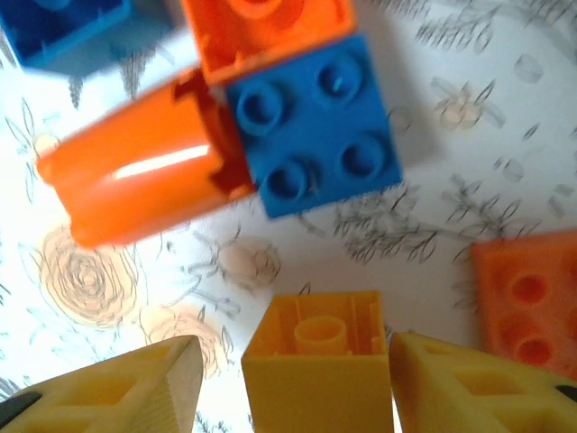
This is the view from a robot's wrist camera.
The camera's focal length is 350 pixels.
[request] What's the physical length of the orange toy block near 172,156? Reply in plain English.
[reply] A ruler laid along the orange toy block near 172,156 would read about 4.1 cm.
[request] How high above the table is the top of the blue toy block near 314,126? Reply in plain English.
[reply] The top of the blue toy block near 314,126 is 2.3 cm above the table.
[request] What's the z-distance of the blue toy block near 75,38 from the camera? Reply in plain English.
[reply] The camera sees the blue toy block near 75,38 at a depth of 7.6 cm.
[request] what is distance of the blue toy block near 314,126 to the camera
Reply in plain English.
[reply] The picture puts the blue toy block near 314,126 at a depth of 7.4 cm.
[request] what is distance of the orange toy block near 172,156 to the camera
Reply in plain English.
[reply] The orange toy block near 172,156 is at a depth of 6.9 cm.
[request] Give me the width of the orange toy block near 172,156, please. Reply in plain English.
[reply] The true width of the orange toy block near 172,156 is 2.7 cm.
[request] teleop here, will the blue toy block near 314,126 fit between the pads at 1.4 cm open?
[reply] no
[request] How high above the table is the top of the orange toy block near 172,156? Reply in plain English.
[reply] The top of the orange toy block near 172,156 is 3.1 cm above the table.
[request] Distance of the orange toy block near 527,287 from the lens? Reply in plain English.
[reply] Seen from the camera, the orange toy block near 527,287 lies at a depth of 8.3 cm.
